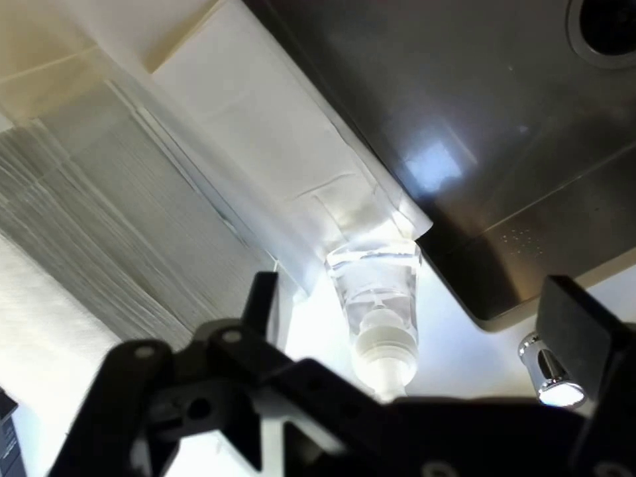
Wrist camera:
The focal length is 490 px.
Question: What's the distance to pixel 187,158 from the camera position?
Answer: Around 0.377 m.

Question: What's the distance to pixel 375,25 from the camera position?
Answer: Around 0.486 m.

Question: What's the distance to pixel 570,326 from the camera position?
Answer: Around 0.142 m.

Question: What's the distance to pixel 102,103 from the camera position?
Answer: Around 0.336 m.

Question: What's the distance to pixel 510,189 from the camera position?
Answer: Around 0.563 m.

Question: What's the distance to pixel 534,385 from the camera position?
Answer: Around 0.436 m.

